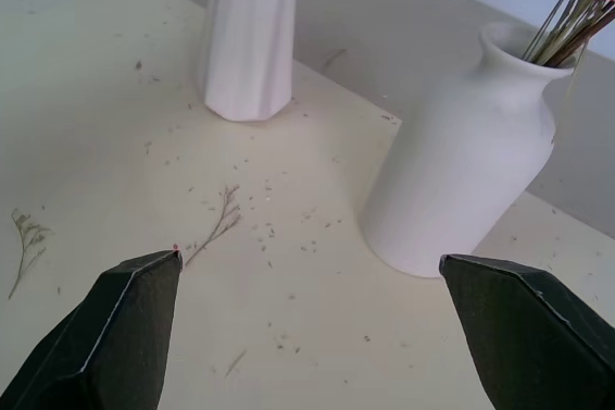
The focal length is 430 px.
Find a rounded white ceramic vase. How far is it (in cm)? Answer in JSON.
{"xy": [471, 149], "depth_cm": 20.5}
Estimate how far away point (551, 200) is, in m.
0.351
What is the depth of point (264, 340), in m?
0.223
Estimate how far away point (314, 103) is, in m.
0.376
